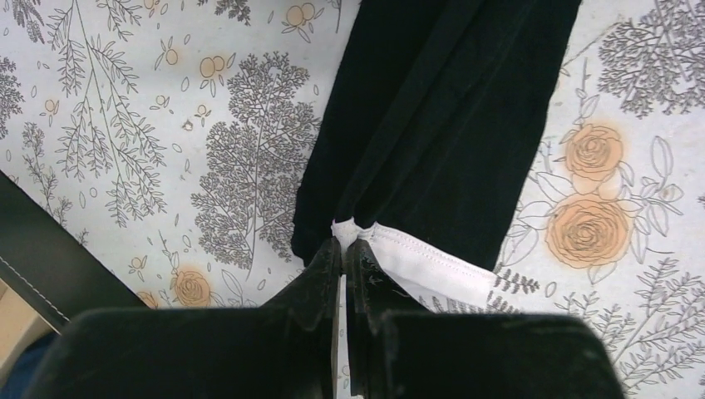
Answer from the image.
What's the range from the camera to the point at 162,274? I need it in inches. 9.4 in
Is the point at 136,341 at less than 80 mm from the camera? Yes
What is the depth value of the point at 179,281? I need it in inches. 9.3 in
